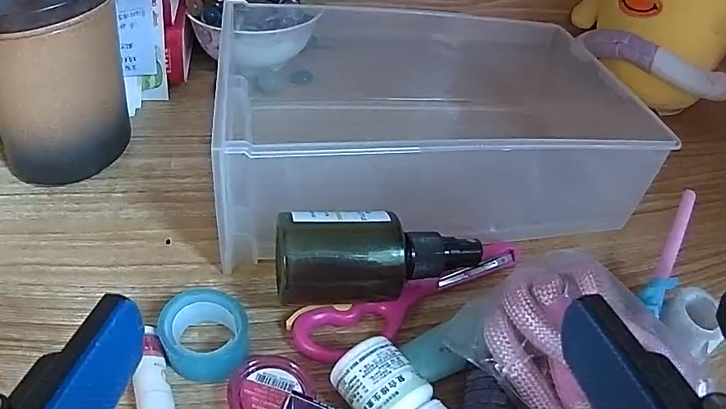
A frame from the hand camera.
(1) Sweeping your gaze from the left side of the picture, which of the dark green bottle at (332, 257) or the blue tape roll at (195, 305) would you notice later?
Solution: the dark green bottle
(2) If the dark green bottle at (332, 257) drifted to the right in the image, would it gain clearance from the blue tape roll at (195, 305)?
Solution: yes
